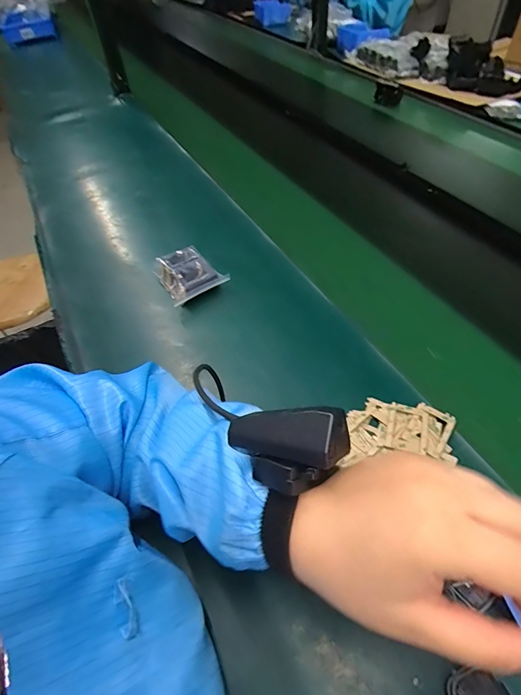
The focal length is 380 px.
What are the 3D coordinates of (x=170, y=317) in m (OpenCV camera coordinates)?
(-0.129, -0.044, 0.552)

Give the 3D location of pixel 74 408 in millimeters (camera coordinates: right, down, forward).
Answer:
(-140, 46, 289)

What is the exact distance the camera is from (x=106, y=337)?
1.866ft

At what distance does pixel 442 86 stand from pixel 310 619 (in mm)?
1194

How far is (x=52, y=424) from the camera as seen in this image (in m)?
0.266

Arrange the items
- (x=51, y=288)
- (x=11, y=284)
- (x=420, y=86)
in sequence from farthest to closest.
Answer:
(x=11, y=284) → (x=420, y=86) → (x=51, y=288)

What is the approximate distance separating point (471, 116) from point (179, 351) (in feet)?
2.959

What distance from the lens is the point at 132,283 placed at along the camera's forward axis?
617 millimetres

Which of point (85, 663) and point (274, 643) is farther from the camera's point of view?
point (274, 643)

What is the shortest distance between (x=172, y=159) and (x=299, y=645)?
2.923 ft

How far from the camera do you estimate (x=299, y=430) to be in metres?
0.217

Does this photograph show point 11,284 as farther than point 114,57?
Yes

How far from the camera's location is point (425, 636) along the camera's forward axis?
0.178 meters

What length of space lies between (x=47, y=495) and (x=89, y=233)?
2.085ft

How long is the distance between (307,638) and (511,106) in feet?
3.518

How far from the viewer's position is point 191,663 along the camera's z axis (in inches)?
9.84

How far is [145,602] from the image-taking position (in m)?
0.252

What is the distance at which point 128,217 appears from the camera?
2.473 feet

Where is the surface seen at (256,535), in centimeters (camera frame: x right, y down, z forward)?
(-0.2, 11.0, 22.5)

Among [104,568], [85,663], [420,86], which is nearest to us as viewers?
[85,663]

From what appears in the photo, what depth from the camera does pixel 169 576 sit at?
27.6 cm

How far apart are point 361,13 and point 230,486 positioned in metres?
1.691

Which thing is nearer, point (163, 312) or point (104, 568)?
point (104, 568)
